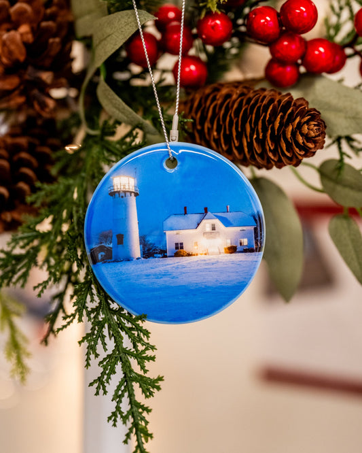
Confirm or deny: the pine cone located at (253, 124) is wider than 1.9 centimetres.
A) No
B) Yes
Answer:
B)
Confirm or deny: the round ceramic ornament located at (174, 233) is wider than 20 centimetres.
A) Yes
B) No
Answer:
B)
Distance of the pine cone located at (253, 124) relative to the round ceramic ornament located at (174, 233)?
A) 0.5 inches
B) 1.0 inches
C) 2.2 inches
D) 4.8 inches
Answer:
C)
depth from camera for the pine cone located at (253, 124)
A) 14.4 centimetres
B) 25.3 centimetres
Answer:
B)
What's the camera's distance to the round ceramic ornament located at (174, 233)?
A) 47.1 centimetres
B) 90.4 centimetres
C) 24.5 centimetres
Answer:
C)
